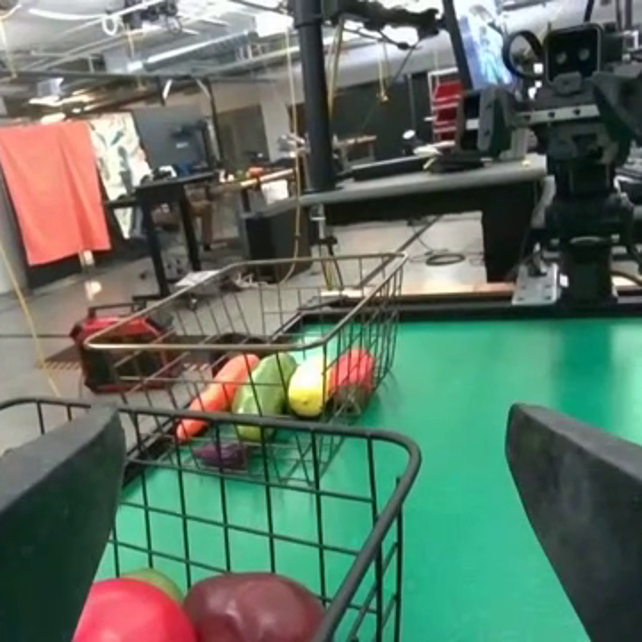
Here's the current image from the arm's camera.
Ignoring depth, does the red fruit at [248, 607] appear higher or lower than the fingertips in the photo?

Lower

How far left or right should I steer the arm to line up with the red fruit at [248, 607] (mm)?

Left: 19mm

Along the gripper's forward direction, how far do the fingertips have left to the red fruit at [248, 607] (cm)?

9.8cm

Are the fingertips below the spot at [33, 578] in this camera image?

No

